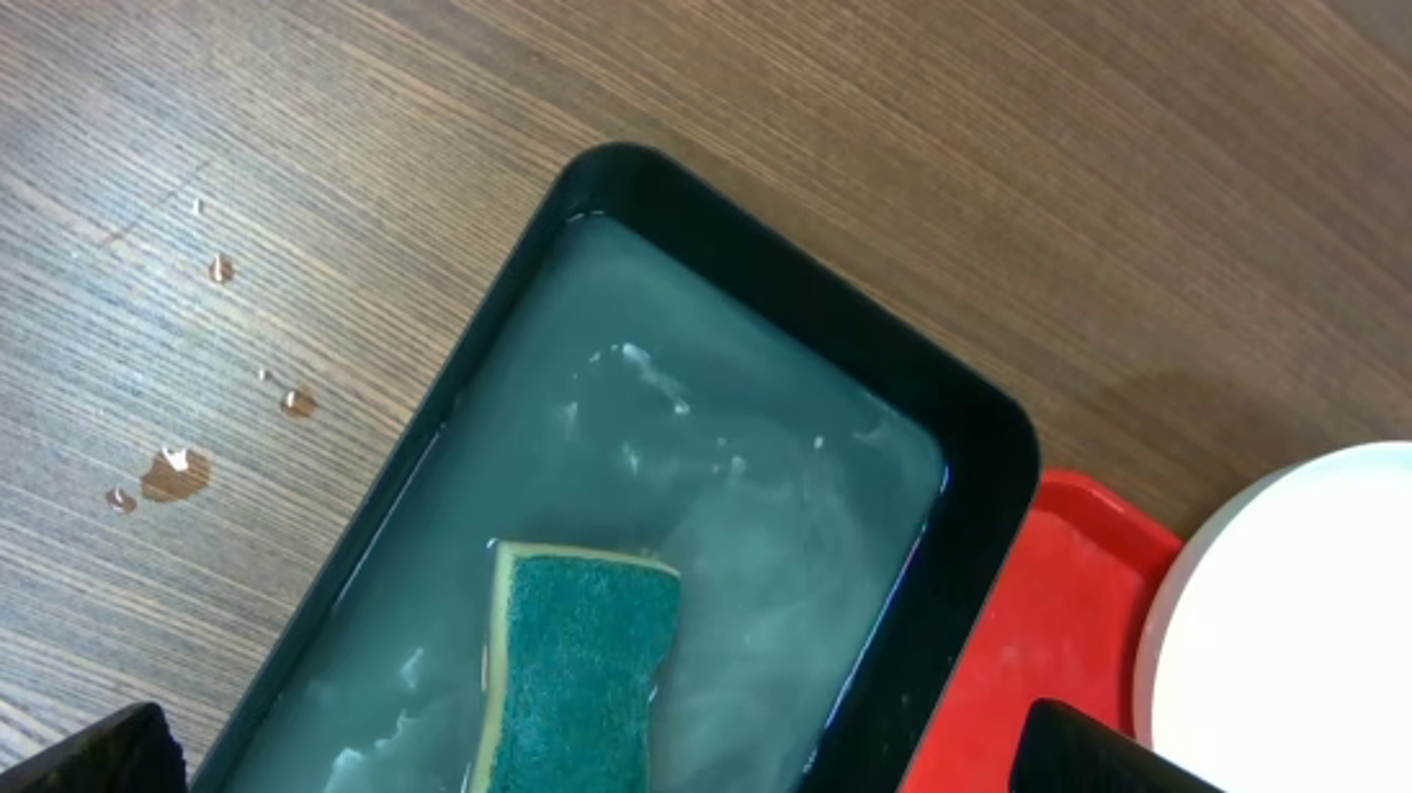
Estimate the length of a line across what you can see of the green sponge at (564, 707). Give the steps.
Physical size ~ 4.9 cm
Edge pixels: (487, 698), (648, 718)
Apparent size = sqrt((648 - 487)**2 + (718 - 698)**2) = 162 px
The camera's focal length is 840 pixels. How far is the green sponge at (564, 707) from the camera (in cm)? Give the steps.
Depth = focal length * physical size / apparent size = 840 * 4.9 / 162 = 25.4 cm
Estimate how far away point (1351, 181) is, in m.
0.376
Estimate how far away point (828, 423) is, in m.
0.304
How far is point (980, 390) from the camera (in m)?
0.276
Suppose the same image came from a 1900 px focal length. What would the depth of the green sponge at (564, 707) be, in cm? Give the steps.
Depth = focal length * physical size / apparent size = 1900 * 4.9 / 162 = 57.5 cm
